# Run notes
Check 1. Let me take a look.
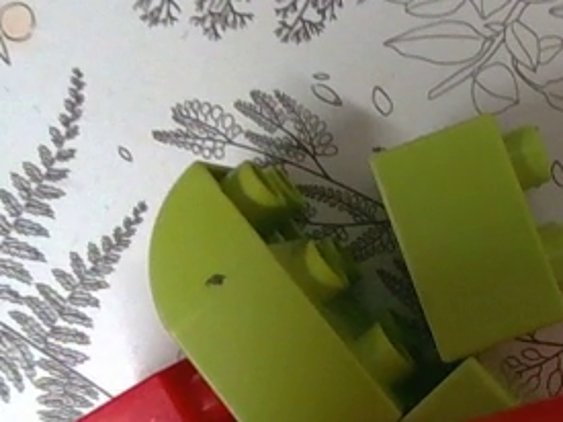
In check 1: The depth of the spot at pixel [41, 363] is 16.0 cm.
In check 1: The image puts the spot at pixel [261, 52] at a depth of 15.0 cm.
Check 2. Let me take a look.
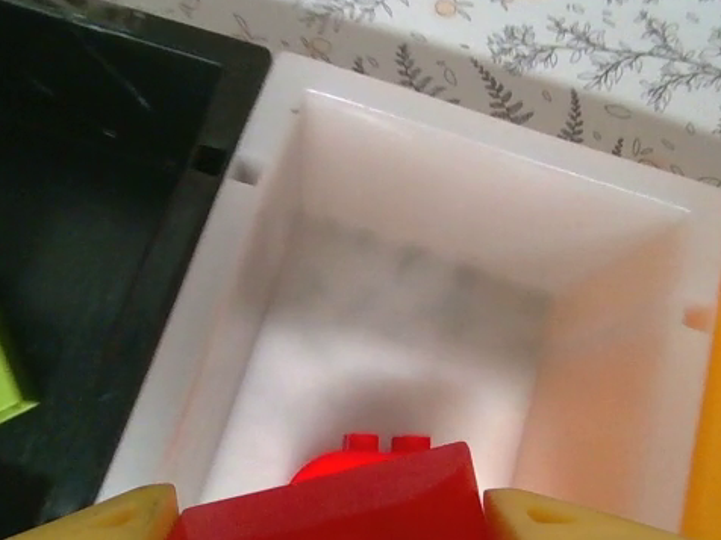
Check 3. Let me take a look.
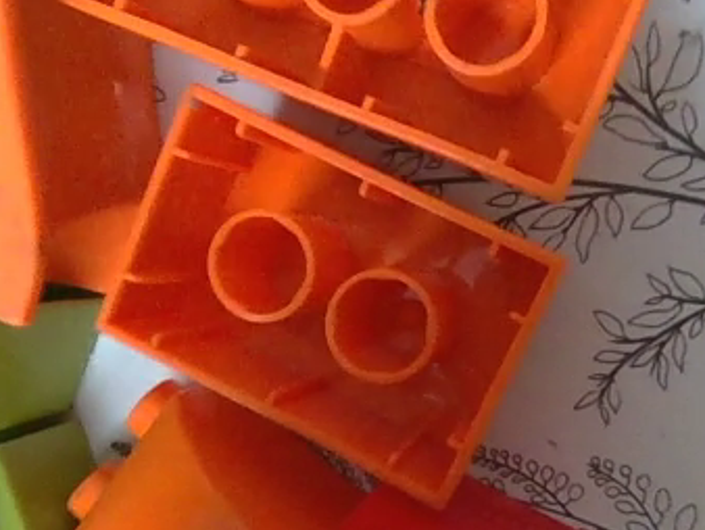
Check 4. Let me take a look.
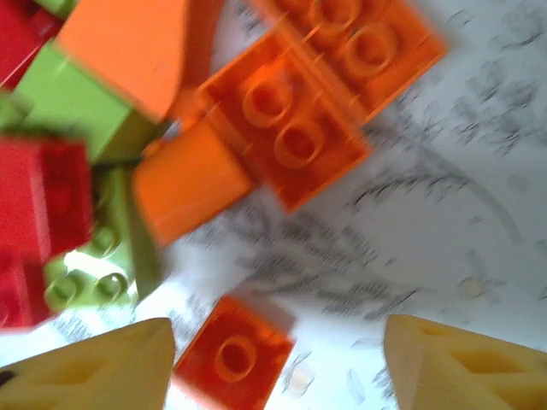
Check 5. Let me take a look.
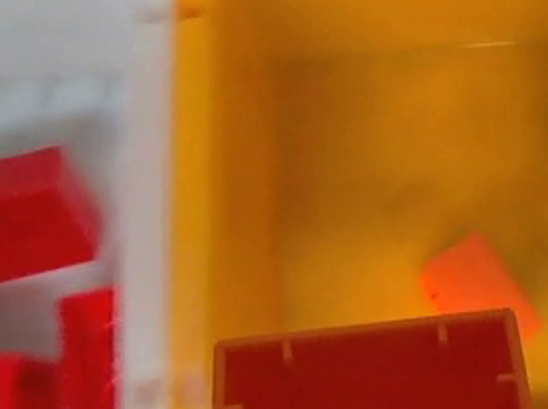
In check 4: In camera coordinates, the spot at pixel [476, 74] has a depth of 11.7 cm.
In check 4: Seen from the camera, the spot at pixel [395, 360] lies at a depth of 8.7 cm.
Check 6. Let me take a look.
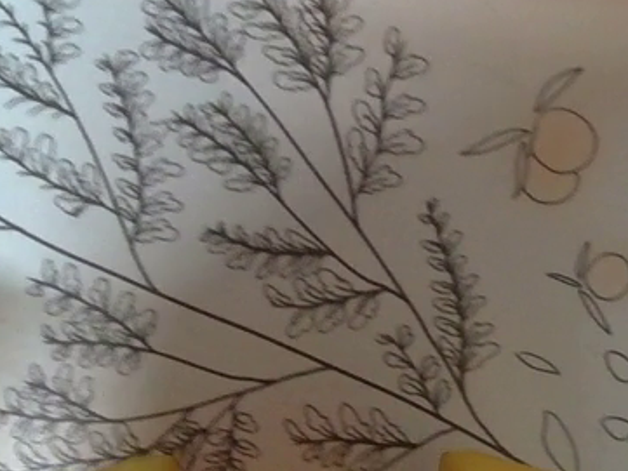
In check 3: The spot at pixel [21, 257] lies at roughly 9.6 cm from the camera.
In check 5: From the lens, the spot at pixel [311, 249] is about 24.3 cm away.
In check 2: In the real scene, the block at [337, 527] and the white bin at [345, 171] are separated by 12.0 cm, point to point.
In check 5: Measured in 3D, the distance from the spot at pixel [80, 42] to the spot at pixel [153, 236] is 10.4 cm.
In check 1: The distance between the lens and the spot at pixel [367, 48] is 14.6 cm.
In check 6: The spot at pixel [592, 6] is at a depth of 9.2 cm.
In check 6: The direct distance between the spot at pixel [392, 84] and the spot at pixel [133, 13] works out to 3.6 cm.
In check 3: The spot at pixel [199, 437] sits 10.1 cm from the camera.
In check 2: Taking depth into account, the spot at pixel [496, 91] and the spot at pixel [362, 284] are 10.0 cm apart.
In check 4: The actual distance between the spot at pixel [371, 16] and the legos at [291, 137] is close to 4.2 cm.
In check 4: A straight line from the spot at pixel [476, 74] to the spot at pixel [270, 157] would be 8.0 cm long.
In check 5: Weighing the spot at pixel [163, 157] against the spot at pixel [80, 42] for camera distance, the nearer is the spot at pixel [163, 157].
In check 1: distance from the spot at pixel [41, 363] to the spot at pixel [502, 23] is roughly 10.6 cm
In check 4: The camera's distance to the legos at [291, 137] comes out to 10.2 cm.
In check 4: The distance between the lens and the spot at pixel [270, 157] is 10.3 cm.
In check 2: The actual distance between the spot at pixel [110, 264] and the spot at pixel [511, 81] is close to 17.4 cm.
